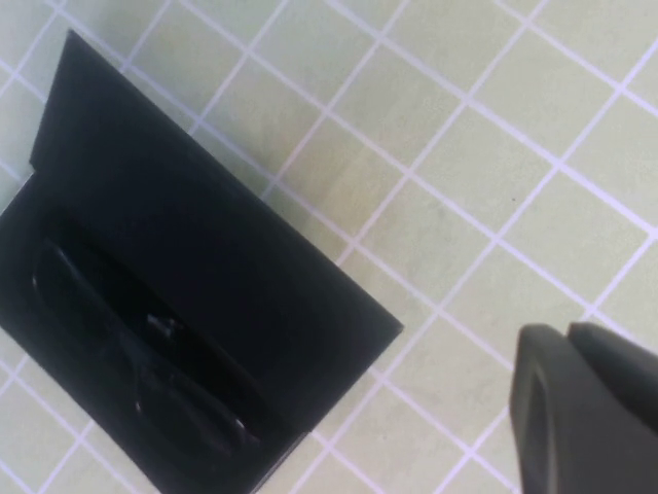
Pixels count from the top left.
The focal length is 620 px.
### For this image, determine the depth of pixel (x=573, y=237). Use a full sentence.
The image puts pixel (x=573, y=237) at a depth of 29 centimetres.

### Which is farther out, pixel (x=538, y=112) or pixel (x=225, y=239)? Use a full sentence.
Looking at pixel (x=538, y=112) and pixel (x=225, y=239), the one further back is pixel (x=538, y=112).

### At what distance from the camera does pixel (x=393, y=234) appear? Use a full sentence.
The scene depth at pixel (x=393, y=234) is 30 centimetres.

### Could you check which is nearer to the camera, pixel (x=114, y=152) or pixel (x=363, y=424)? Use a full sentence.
Of pixel (x=114, y=152) and pixel (x=363, y=424), the shallower in depth is pixel (x=114, y=152).

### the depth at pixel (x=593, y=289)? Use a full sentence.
The estimated depth of pixel (x=593, y=289) from the camera is 28 centimetres.

